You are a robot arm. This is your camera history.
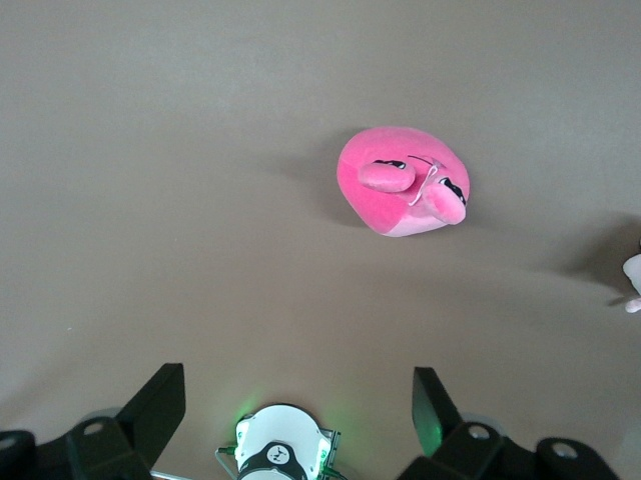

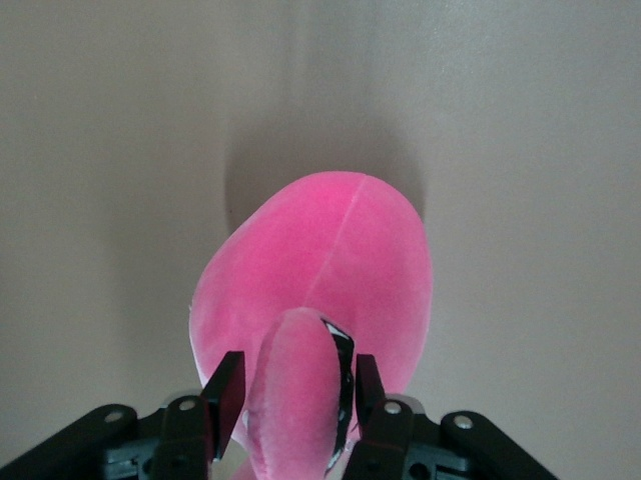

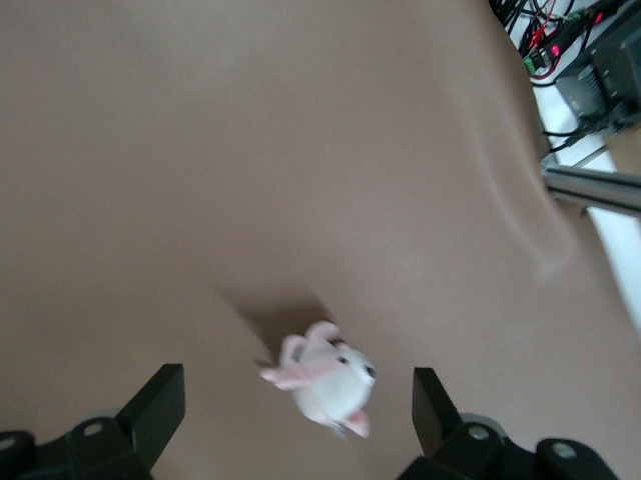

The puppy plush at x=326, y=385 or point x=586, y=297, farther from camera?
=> point x=586, y=297
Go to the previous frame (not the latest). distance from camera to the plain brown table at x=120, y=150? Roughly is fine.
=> approximately 0.31 meters
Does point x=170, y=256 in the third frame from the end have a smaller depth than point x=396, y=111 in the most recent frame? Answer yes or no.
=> no
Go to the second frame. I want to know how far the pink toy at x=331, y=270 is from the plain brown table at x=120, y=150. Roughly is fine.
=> approximately 0.22 meters
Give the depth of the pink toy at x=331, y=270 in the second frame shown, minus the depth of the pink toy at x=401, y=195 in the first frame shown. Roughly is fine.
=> -0.28 meters
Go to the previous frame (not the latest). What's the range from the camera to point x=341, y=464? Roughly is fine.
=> approximately 0.15 meters
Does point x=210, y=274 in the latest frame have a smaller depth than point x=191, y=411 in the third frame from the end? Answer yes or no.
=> yes
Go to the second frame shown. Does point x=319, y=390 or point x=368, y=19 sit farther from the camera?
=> point x=368, y=19
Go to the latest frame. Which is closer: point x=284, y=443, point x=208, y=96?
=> point x=208, y=96
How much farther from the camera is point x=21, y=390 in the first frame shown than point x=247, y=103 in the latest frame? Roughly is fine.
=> 0.25 meters
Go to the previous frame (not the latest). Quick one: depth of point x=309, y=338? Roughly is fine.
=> approximately 0.13 meters
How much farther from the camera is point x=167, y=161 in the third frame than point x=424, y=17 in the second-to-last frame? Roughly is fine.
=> 0.30 meters
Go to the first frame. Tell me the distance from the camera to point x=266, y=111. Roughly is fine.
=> approximately 0.61 meters
